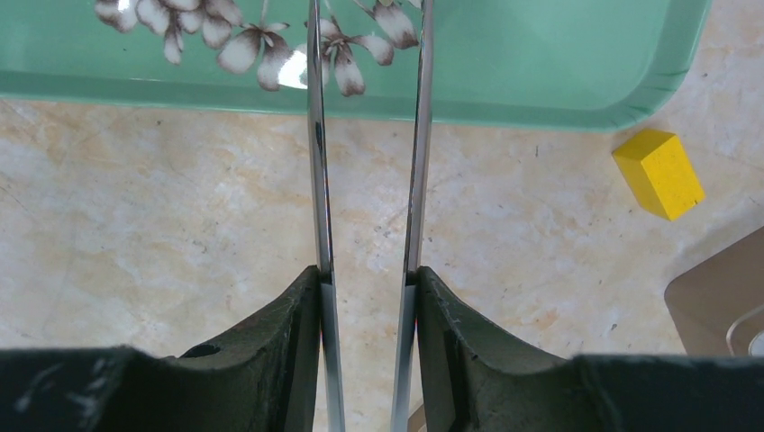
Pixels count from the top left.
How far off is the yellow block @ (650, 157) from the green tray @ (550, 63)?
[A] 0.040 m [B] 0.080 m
[B] 0.080 m
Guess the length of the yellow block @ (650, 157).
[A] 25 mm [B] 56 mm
[B] 56 mm
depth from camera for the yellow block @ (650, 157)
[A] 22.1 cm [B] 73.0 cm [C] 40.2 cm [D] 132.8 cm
[A] 22.1 cm
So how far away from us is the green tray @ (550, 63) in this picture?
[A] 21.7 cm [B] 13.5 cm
[A] 21.7 cm
